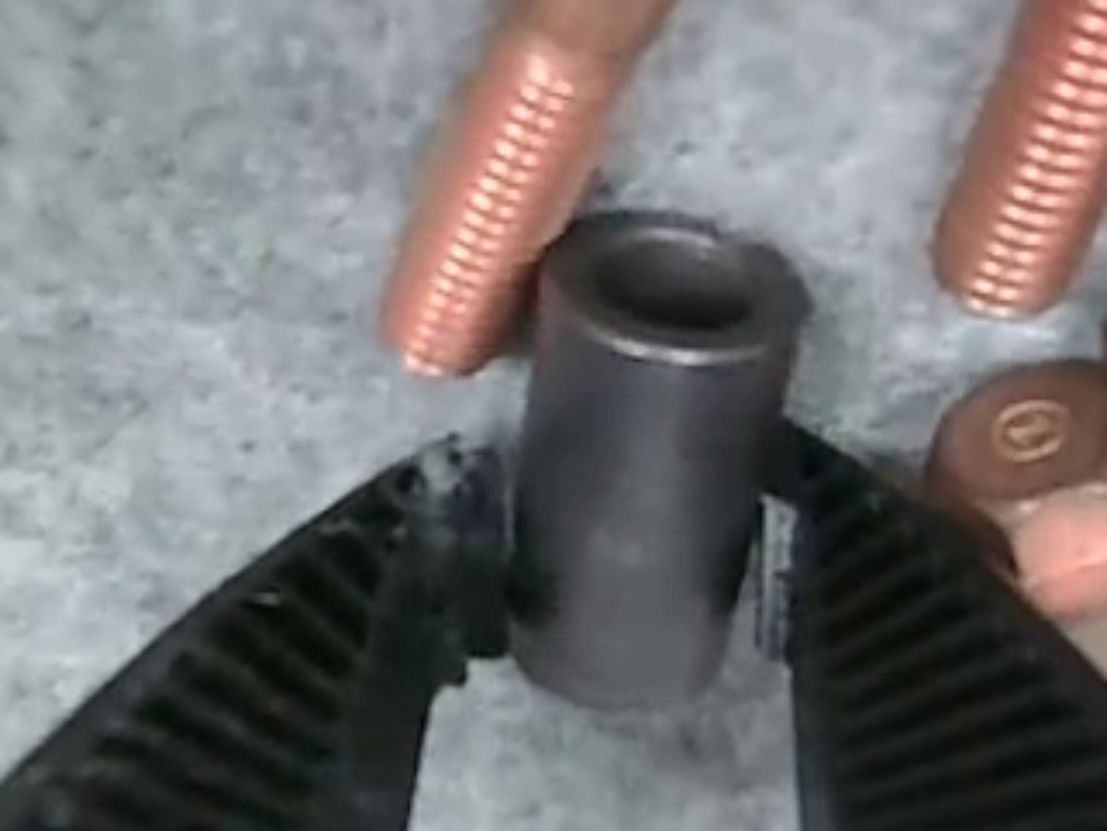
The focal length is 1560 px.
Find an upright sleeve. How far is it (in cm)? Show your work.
Location: (653, 412)
Opposite edges: (582, 705), (691, 217)
Apparent size = sqrt((691 - 582)^2 + (705 - 217)^2) = 500 px
Real size ≈ 4.1 cm
Depth = focal length * real size / apparent size = 1560 * 4.1 / 500 = 12.8 cm
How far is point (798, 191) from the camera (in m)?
0.13
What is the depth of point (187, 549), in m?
0.15
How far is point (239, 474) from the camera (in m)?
0.14
